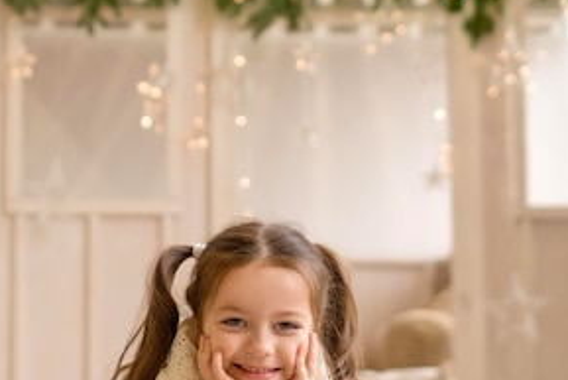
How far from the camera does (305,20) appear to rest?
4.69 m

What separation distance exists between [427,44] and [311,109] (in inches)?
14.6

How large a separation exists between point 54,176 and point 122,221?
0.22 metres

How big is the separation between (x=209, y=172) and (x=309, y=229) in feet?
1.28

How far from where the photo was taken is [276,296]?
2.19 metres

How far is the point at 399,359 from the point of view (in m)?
4.69

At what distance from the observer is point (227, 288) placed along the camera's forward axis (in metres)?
2.21

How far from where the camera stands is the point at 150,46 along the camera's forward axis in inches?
182

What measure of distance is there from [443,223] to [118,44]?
1.05 meters

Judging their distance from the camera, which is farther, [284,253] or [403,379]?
[403,379]

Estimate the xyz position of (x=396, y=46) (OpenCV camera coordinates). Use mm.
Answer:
(314, -403, 4721)

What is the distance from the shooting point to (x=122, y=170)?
456cm

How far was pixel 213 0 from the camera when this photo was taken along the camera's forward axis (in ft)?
15.1

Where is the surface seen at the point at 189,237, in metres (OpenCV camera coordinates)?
(-0.26, 0.13, 4.53)

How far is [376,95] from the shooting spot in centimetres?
475

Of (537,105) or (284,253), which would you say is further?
(537,105)

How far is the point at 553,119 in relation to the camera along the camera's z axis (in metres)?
4.65

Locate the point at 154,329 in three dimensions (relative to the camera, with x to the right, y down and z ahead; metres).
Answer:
(-0.18, 0.19, 2.30)

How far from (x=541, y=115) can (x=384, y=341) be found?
77 cm

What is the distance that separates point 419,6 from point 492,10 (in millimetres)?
199

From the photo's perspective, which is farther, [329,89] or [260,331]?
[329,89]
